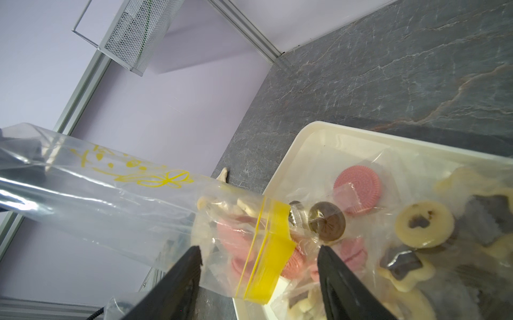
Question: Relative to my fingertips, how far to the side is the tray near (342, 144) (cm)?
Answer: Right: 9 centimeters

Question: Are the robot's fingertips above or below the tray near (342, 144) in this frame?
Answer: Below

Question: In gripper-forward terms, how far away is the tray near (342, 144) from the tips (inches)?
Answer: 5 inches

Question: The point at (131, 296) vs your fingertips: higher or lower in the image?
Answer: Lower

